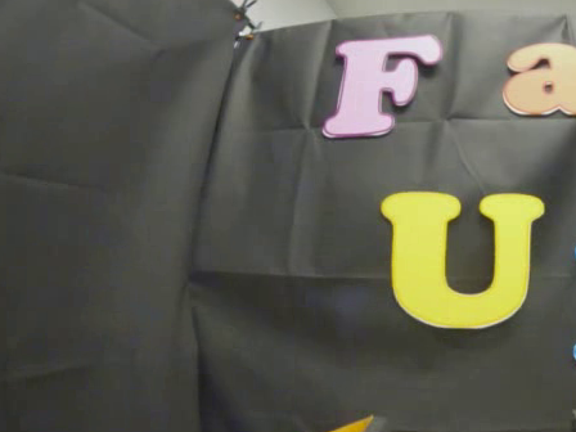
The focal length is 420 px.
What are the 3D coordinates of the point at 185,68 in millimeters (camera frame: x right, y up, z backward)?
(-358, 489, -1182)

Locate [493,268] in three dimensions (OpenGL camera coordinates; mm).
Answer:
(438, -130, -800)

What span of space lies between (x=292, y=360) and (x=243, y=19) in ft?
4.287

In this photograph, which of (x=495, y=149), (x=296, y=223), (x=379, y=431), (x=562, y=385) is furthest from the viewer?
(x=296, y=223)

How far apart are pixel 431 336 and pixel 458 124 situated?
58.7 centimetres

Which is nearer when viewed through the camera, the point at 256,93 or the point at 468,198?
the point at 468,198

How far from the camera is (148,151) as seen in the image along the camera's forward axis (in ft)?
3.517

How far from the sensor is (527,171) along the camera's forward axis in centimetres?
81.1

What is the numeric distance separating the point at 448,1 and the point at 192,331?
288.8 centimetres

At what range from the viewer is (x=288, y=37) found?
128.7 cm

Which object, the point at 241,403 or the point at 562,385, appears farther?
the point at 241,403

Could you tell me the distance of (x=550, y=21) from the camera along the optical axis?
0.908 meters

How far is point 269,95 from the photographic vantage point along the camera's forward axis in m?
1.220

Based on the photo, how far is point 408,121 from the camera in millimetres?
998

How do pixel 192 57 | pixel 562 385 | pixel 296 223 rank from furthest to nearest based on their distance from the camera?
pixel 192 57 → pixel 296 223 → pixel 562 385

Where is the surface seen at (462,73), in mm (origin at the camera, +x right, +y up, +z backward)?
(430, 444, -974)

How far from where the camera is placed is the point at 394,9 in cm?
288.0

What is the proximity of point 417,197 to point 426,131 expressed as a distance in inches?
8.17

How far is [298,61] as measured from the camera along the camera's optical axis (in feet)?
4.015

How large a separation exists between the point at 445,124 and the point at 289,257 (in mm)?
539

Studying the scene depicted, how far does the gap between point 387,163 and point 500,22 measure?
614 millimetres

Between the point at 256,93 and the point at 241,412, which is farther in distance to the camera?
the point at 256,93

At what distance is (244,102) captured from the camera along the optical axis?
4.112 ft
